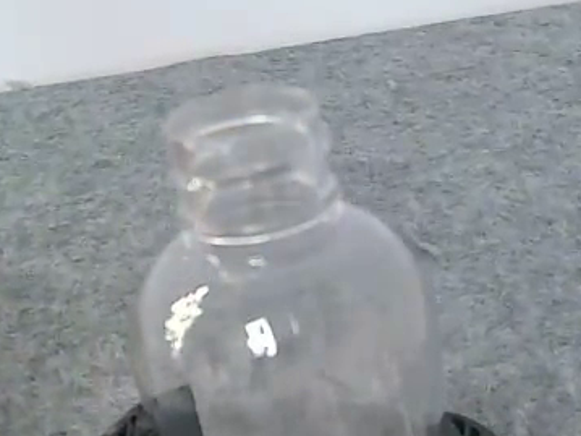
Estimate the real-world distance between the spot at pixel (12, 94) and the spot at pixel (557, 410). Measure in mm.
388 mm
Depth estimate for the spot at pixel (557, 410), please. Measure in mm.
291 mm
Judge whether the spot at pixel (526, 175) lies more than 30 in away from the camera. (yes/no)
No
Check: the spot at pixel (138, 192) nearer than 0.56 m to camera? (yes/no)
Yes
